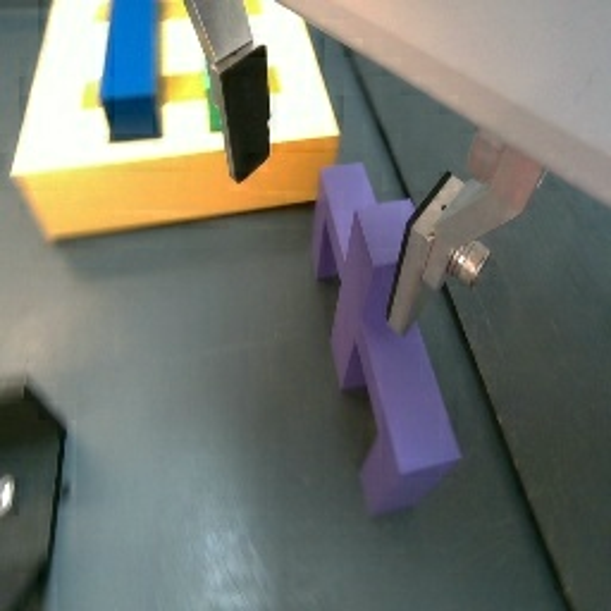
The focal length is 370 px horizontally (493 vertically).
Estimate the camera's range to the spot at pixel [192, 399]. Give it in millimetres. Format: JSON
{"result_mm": 244}
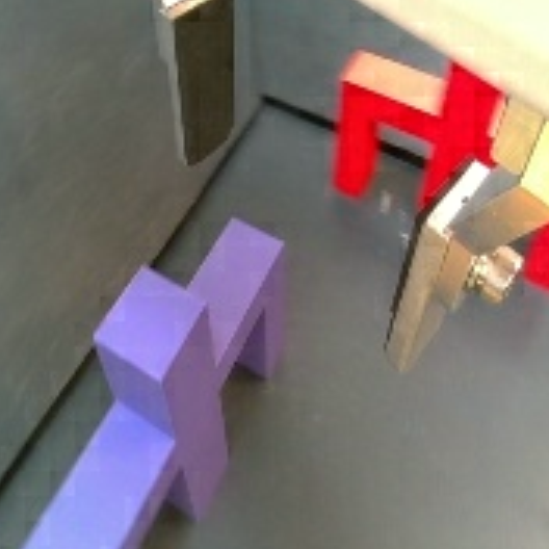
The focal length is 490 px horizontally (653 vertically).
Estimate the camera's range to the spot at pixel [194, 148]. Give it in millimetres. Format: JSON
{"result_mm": 180}
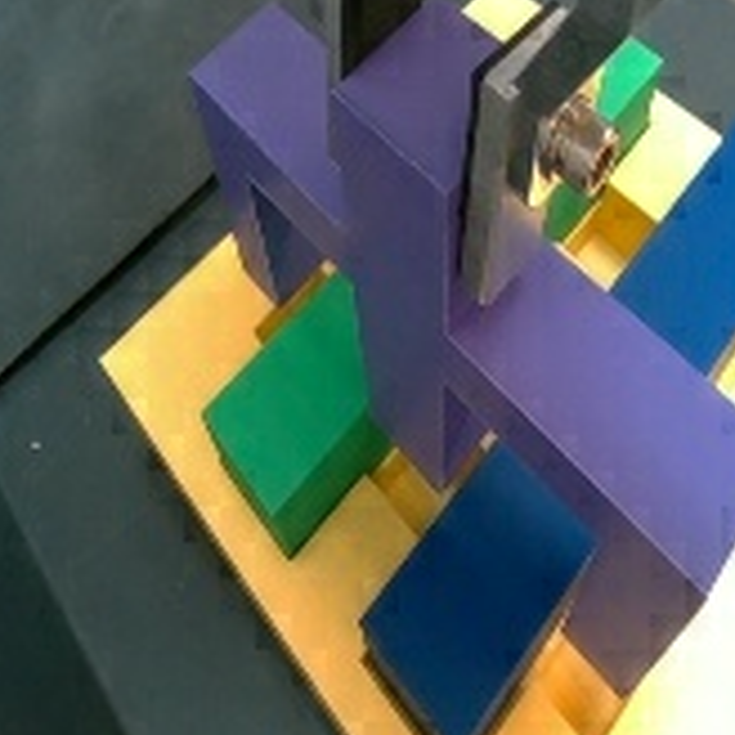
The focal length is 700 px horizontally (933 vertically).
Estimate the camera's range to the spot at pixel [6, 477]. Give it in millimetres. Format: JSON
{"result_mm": 316}
